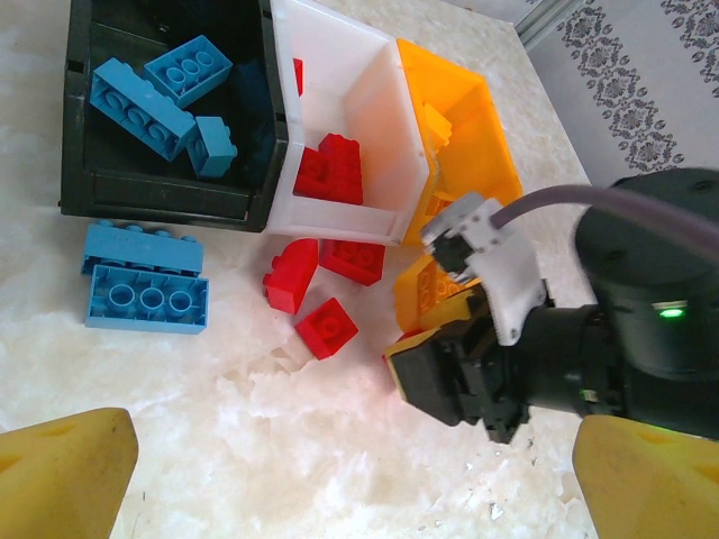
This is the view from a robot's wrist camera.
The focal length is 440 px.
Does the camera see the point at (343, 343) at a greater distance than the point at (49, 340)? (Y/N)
Y

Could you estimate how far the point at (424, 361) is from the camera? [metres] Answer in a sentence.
The estimated depth of the point at (424, 361) from the camera is 0.255 m.

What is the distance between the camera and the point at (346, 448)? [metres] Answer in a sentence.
From the viewpoint of this photo, the point at (346, 448) is 0.312 m away.

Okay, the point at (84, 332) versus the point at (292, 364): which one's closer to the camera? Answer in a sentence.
Looking at the point at (84, 332) and the point at (292, 364), what sits nearer the lens is the point at (84, 332).

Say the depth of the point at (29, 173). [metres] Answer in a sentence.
The distance between the camera and the point at (29, 173) comes out to 0.264 m.

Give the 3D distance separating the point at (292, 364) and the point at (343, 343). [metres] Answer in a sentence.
The actual distance between the point at (292, 364) and the point at (343, 343) is close to 0.039 m.

